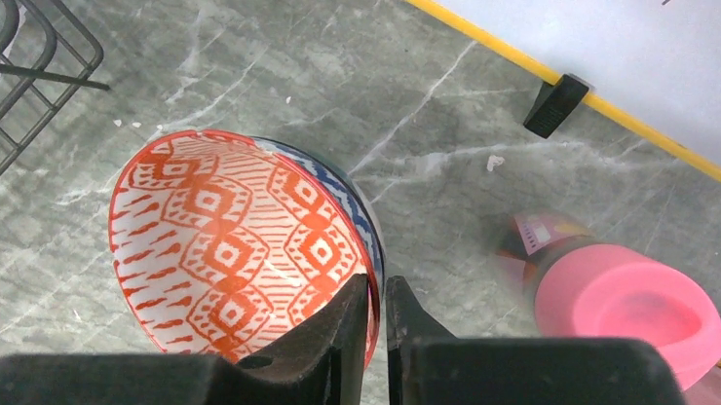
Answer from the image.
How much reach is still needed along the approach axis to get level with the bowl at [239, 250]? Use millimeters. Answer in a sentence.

Depth-wise, along the approach, the bowl at [239, 250] lies in front of the fingers by 32mm.

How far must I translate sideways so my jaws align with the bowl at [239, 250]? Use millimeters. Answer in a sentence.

Centering the tool tip on the bowl at [239, 250] calls for a sideways translation of 63mm to the left.

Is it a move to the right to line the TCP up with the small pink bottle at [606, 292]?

Yes

